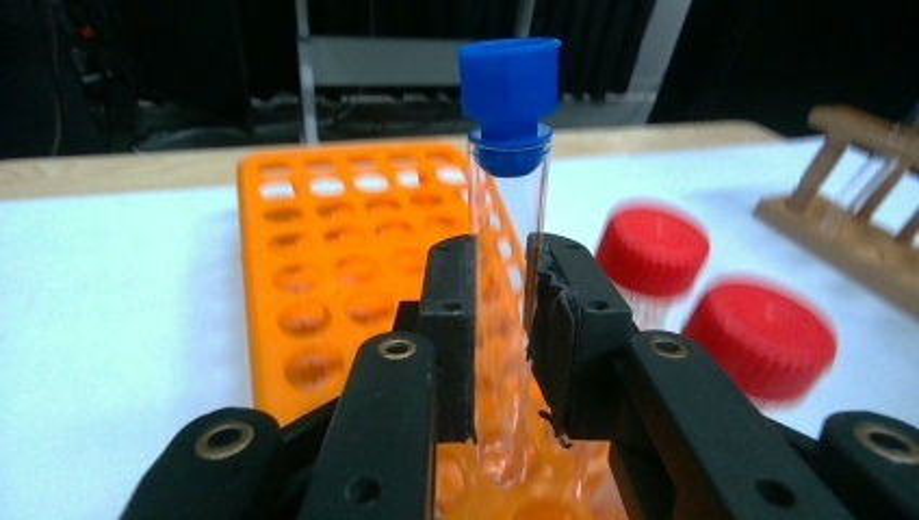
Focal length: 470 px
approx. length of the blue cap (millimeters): 18
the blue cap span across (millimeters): 13
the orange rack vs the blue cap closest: blue cap
